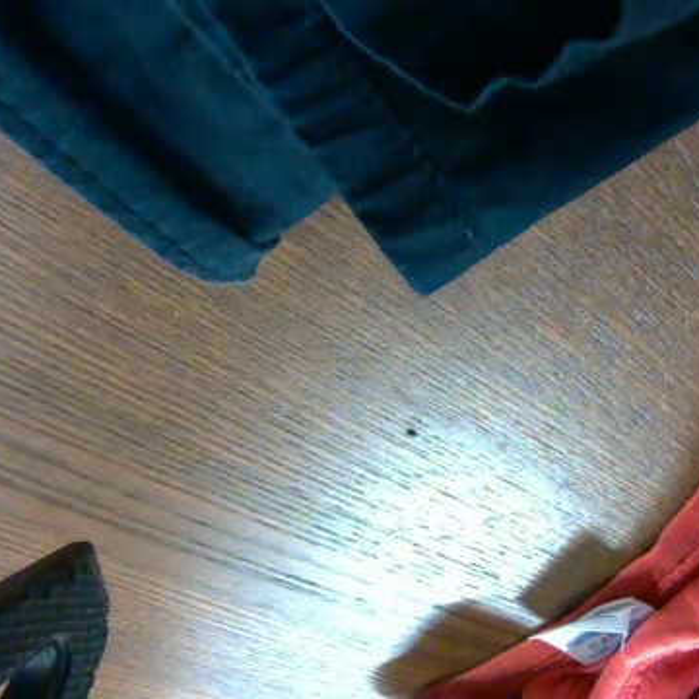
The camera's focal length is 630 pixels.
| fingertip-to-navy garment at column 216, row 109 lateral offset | Left 0.03m. |
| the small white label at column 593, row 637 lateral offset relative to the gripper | Right 0.06m. |
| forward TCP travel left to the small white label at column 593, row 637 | 0.07m. |
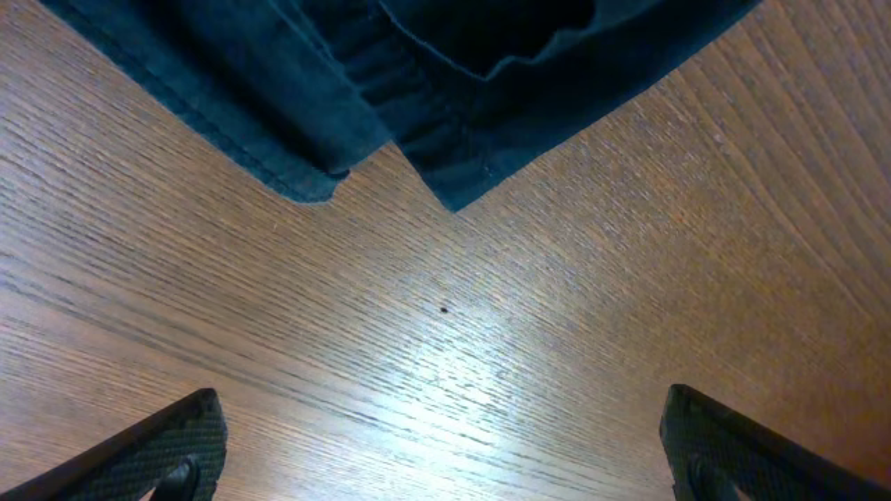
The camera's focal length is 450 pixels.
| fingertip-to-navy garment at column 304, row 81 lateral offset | Left 0.03m. |
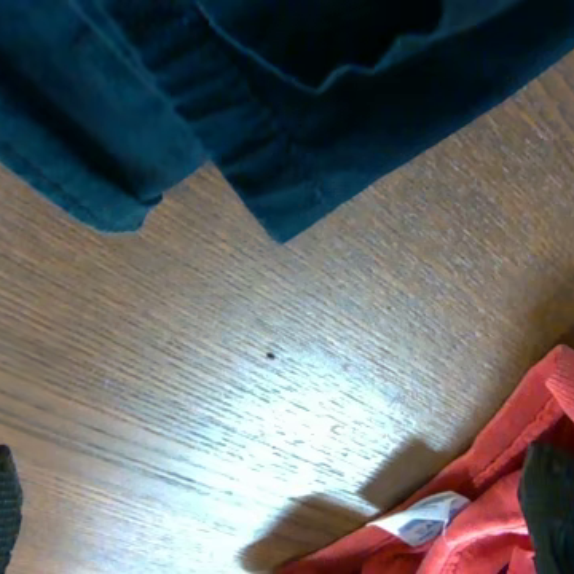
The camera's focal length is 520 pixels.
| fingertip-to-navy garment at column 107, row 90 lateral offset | Left 0.03m. |
